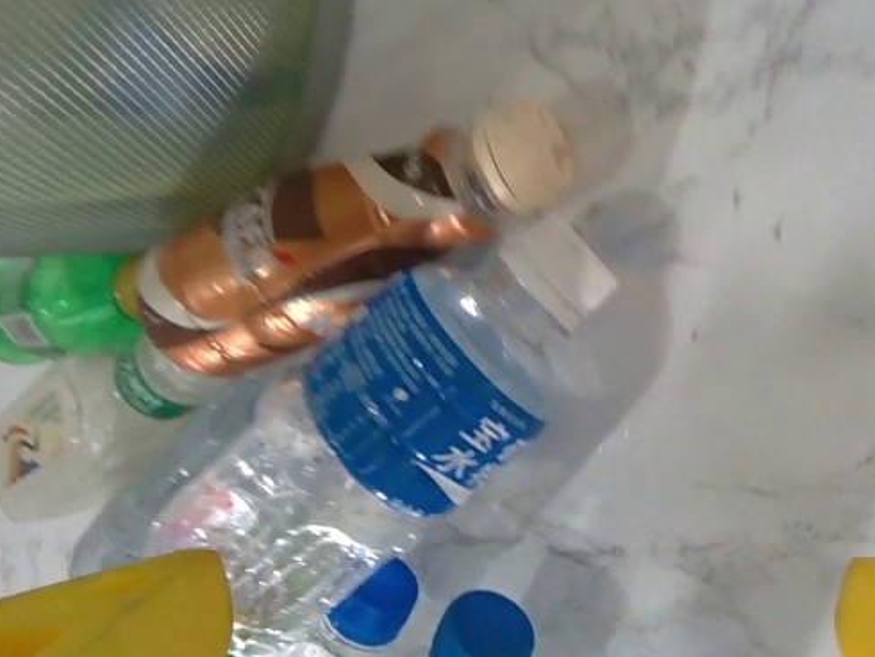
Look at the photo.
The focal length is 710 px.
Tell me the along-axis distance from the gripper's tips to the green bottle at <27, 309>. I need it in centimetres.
21.8
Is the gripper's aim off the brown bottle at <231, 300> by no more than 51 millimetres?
no
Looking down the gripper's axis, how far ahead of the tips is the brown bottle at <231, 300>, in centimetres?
14.5
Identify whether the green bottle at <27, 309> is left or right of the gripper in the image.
left
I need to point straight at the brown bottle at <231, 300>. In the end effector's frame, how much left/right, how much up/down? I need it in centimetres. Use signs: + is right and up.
(-10.2, -2.0)
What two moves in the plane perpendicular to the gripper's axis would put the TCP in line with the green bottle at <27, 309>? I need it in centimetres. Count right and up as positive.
(-23.1, -5.6)
